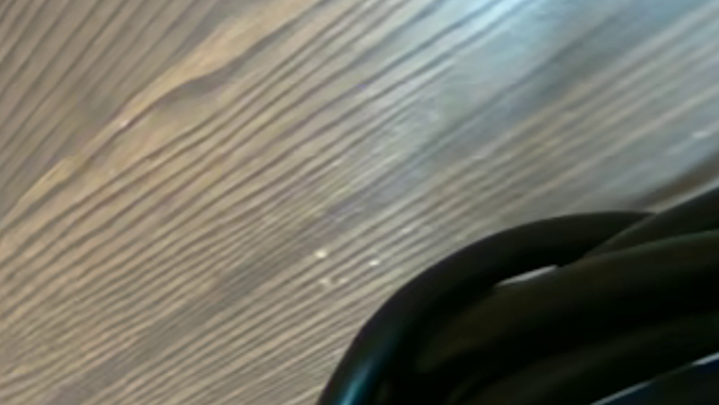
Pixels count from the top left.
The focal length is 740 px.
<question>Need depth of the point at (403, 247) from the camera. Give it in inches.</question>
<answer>Around 10.0 in.</answer>
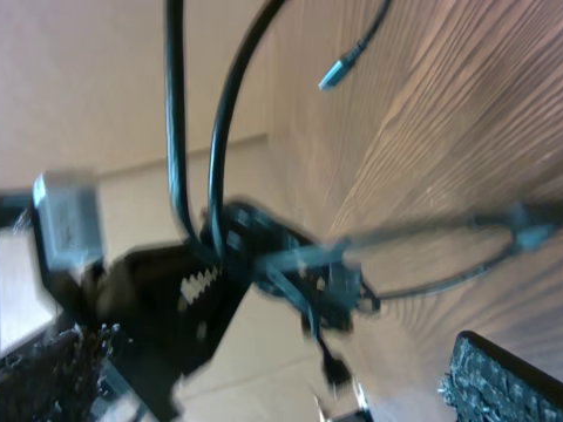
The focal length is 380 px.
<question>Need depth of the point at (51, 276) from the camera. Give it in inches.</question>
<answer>Around 6.7 in.</answer>
